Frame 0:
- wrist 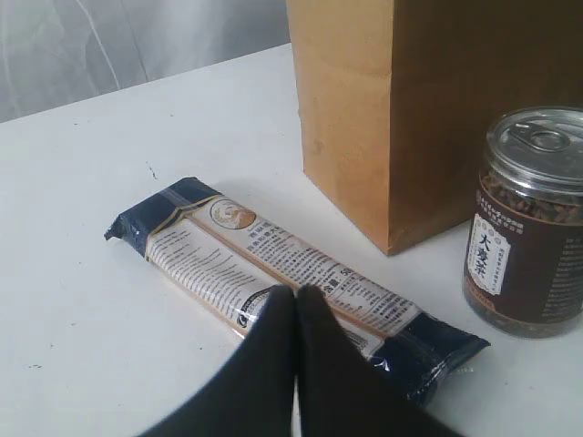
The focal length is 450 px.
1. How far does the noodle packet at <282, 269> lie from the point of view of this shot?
About 30.9 cm
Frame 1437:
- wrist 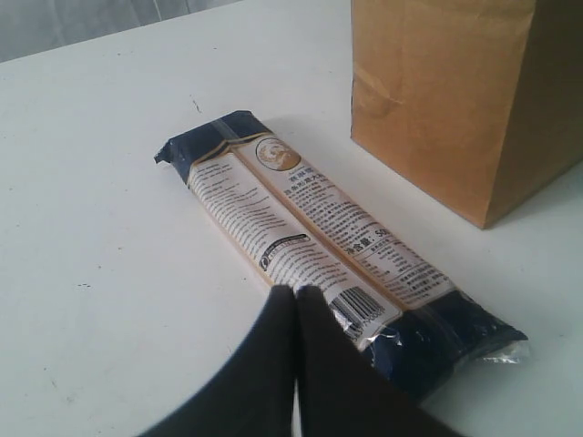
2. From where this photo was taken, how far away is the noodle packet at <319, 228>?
About 28.1 cm
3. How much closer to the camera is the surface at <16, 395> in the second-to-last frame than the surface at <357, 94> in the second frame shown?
6.8 cm
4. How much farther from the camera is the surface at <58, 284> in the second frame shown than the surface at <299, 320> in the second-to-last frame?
21.3 cm
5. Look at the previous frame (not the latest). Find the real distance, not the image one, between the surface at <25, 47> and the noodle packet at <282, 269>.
About 61.8 cm
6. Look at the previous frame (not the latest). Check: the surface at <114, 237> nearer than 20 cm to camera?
No
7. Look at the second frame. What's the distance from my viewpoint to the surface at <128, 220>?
About 34.8 cm
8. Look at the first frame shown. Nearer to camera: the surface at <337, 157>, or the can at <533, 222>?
The can at <533, 222>
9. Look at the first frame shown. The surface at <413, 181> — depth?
About 30.6 cm
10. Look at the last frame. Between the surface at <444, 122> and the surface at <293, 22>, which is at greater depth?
The surface at <293, 22>
